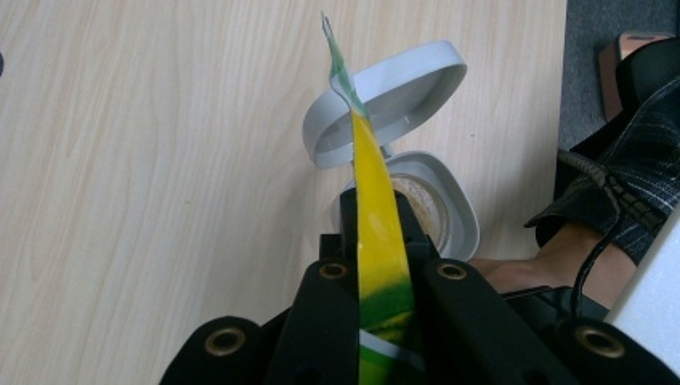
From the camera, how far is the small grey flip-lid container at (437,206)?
Estimated at 21.2 cm.
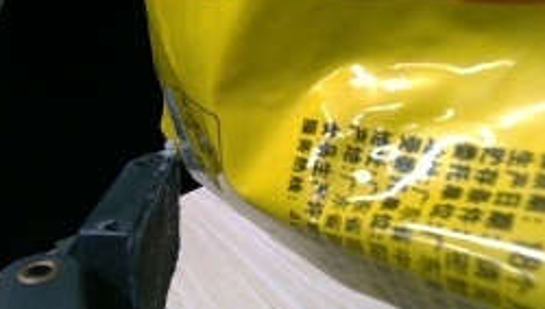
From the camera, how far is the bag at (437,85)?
Estimated at 6.7 cm.
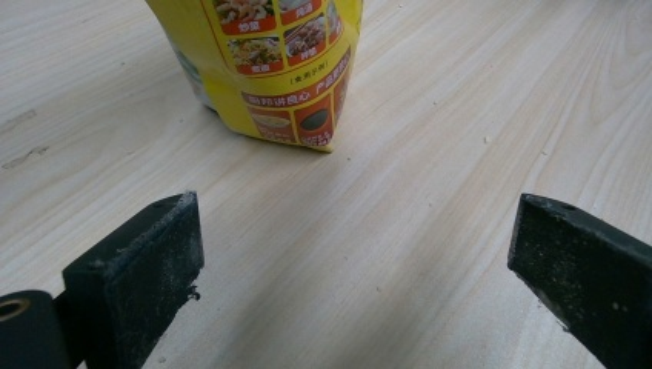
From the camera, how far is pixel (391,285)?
Estimated at 12.8 cm.
